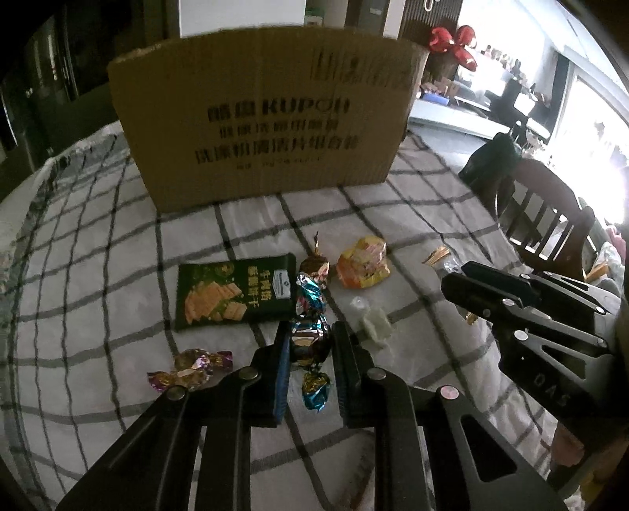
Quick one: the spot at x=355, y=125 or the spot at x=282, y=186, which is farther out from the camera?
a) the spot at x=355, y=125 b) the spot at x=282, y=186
b) the spot at x=282, y=186

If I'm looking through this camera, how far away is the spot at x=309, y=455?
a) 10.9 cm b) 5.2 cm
a) 10.9 cm

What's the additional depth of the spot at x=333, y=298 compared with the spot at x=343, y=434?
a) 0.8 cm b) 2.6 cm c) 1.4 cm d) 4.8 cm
d) 4.8 cm

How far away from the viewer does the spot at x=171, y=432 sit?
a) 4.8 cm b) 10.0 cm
a) 4.8 cm

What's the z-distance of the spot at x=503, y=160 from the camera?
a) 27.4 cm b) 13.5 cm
a) 27.4 cm

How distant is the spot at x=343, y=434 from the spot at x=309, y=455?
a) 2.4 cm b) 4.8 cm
a) 2.4 cm

